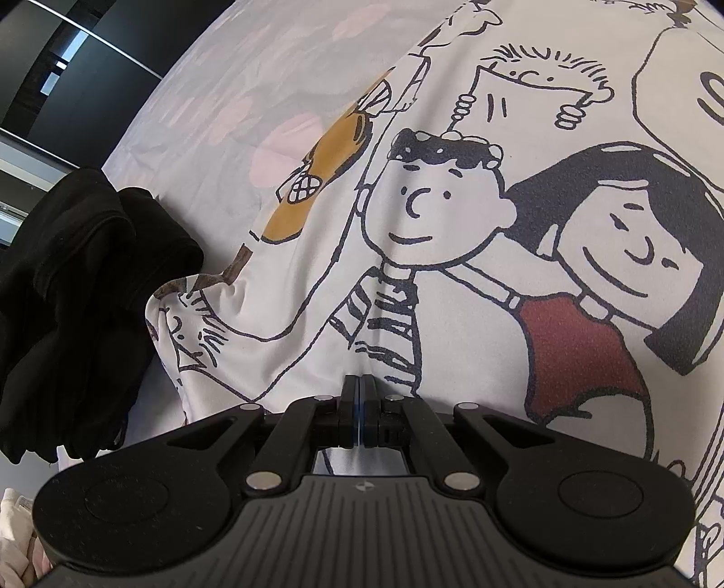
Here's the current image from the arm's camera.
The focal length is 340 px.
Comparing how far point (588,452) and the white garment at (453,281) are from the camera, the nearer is point (588,452).
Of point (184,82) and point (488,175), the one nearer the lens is point (488,175).
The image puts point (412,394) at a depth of 13.8 cm.
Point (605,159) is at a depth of 11.5 cm.
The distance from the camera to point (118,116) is 142.8 cm.
